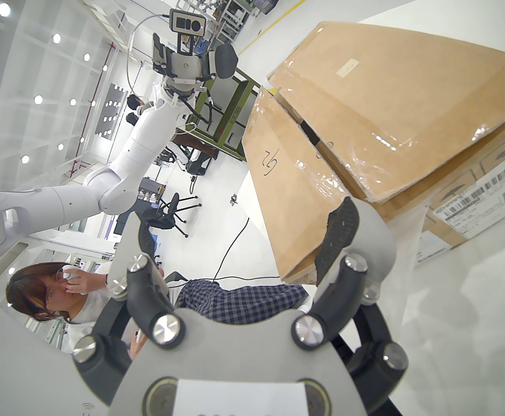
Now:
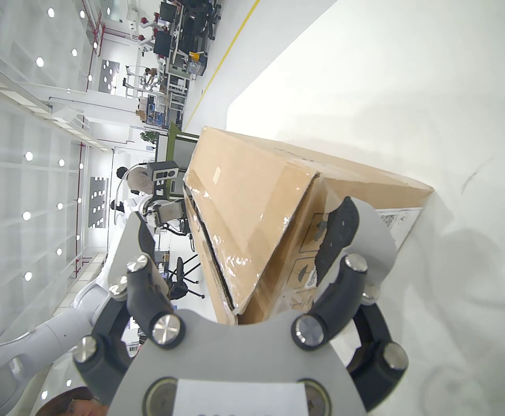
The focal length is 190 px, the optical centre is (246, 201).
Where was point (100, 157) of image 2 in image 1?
[126, 66]
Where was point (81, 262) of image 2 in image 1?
[78, 164]
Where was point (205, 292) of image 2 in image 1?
[190, 232]
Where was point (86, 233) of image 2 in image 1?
[91, 139]
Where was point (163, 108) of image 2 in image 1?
[210, 36]
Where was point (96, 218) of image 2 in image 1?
[105, 128]
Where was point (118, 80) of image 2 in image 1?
out of view
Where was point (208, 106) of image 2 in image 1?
[258, 52]
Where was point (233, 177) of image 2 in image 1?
[387, 74]
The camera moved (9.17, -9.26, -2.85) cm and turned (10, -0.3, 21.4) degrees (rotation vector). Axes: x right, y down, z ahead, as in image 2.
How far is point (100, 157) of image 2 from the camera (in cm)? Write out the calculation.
Match in image 1: (126, 66)
Lens distortion: too large to triangulate
Estimated depth ≈ 530.7 cm
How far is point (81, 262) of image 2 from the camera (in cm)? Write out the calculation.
Match in image 1: (78, 164)
Lens distortion: too large to triangulate
Estimated depth ≈ 524.5 cm
